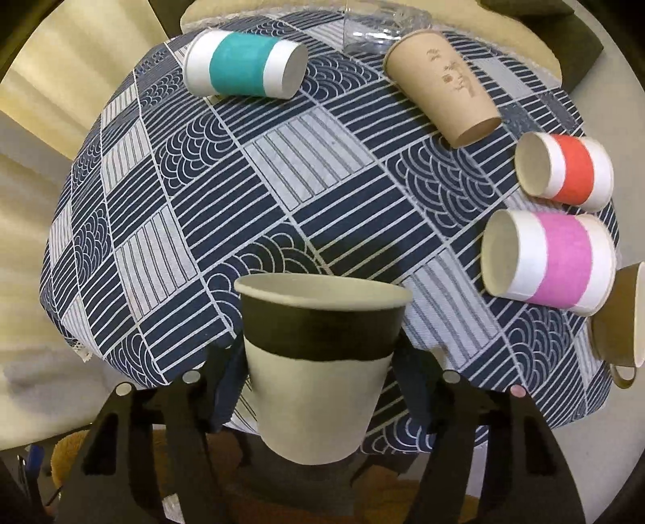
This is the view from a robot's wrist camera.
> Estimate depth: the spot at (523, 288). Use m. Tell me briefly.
Depth: 0.104 m.
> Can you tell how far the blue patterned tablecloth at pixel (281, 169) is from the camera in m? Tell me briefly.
The depth is 0.170 m.
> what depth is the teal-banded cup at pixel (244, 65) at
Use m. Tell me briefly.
The depth is 0.135 m.
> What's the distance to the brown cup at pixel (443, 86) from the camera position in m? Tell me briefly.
Approximately 0.121 m.
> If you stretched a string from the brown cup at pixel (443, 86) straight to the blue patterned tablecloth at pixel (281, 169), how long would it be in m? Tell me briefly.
About 0.135 m, straight-line.
